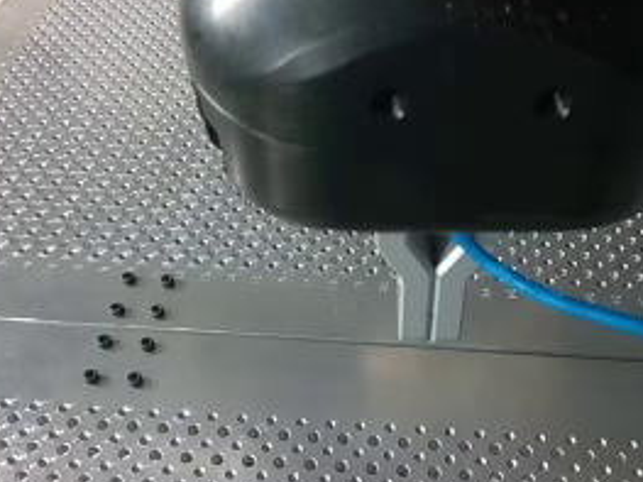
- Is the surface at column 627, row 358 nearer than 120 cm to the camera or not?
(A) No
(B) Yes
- (B) Yes
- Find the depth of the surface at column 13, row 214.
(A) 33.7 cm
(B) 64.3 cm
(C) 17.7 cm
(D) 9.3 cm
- (B) 64.3 cm
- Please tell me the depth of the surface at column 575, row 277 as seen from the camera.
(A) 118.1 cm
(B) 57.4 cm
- (B) 57.4 cm
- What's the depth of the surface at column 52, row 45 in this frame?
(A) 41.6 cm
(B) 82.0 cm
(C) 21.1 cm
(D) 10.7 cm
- (B) 82.0 cm
